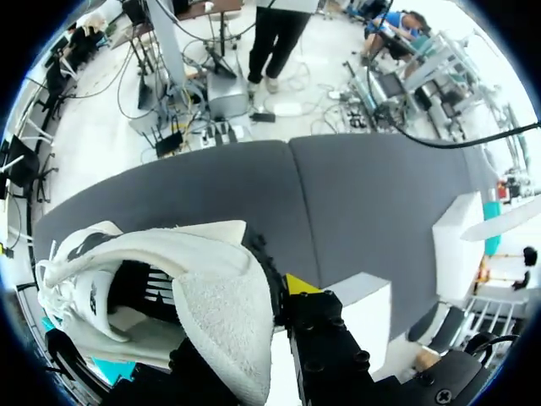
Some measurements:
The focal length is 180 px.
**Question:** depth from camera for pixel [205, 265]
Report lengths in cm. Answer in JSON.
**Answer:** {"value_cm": 7.1}

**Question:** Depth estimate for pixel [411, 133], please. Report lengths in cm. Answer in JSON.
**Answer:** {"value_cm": 134.2}

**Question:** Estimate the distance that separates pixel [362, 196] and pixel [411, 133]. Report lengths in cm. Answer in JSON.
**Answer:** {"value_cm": 174.7}

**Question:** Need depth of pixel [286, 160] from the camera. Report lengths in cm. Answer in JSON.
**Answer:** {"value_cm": 38.0}

